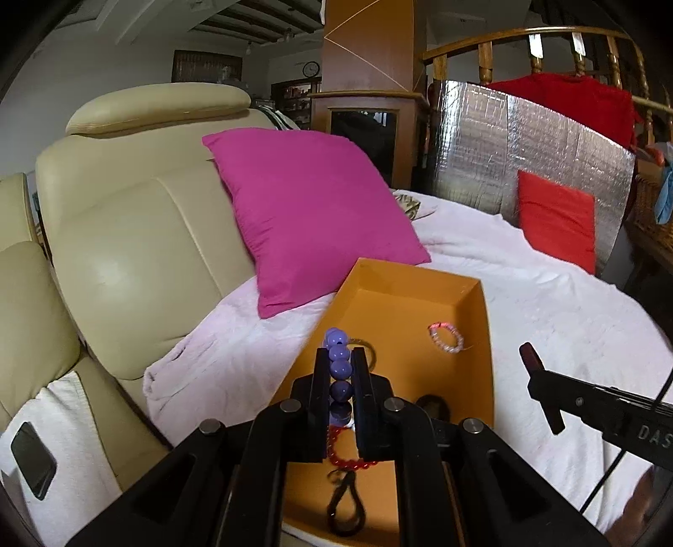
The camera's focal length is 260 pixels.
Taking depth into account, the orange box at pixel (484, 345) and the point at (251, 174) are 42.5 centimeters apart.
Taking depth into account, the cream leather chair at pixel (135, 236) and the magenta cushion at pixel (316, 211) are 30.0 centimeters apart.
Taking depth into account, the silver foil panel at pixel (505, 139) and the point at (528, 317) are 86.4 centimeters apart.
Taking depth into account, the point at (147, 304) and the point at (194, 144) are 39.2 centimeters apart.
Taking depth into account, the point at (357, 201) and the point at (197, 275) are 31.3 centimeters apart.
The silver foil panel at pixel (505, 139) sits 77.9 centimeters from the camera.
